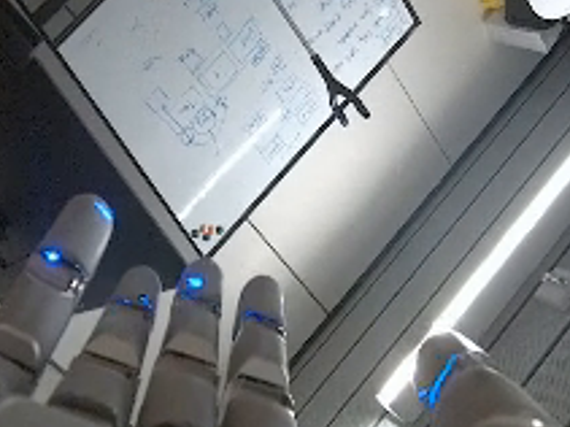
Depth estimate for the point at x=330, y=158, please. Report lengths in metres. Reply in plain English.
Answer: Along the camera's viewing axis, the point at x=330, y=158 is 2.51 m out.
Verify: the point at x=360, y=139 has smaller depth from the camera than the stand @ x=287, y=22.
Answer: Nope.
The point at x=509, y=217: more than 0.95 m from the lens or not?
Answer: Yep.
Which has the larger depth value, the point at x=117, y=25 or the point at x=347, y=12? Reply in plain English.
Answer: Of the two, the point at x=117, y=25 and the point at x=347, y=12, the farther is the point at x=347, y=12.
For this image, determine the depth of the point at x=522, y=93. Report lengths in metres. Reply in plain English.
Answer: In this image, the depth of the point at x=522, y=93 is roughly 2.80 m.
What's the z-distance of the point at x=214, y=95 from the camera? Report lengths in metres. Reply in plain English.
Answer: Looking through the camera, the point at x=214, y=95 is about 2.03 m away.
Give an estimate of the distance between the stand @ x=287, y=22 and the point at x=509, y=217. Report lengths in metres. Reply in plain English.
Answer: The vector from the stand @ x=287, y=22 to the point at x=509, y=217 has a length of 1.04 m.
